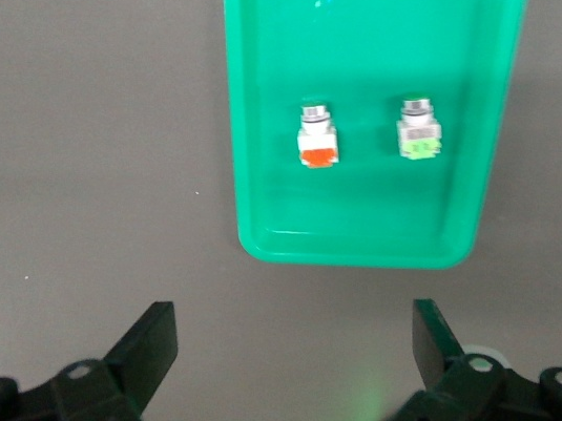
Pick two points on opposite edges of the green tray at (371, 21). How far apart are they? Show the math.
Actual size: about 26.4 cm
Edges: (229, 98), (503, 108)
Size in pixels = sqrt((503 - 229)^2 + (108 - 98)^2) = 274 px
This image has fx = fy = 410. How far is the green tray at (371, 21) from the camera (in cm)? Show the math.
Depth = focal length * actual size / size in pixels = 410 * 26.4 / 274 = 39.5 cm
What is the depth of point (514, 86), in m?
0.410
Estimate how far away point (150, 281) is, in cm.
52.8
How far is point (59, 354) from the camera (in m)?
0.590
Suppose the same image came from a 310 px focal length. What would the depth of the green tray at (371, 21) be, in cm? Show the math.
Depth = focal length * actual size / size in pixels = 310 * 26.4 / 274 = 29.9 cm
